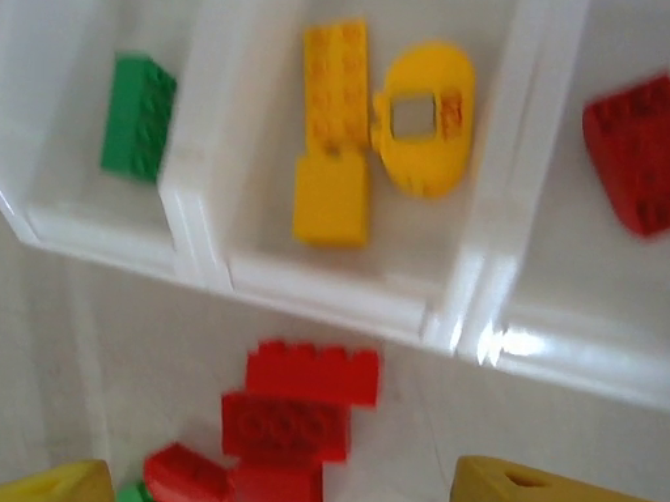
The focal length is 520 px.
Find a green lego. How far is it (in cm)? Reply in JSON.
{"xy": [138, 115], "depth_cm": 27.0}
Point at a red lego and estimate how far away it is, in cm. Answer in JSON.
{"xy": [641, 154], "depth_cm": 21.1}
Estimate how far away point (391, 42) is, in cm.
26.1
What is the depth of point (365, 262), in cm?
26.3
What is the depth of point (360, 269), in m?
0.263
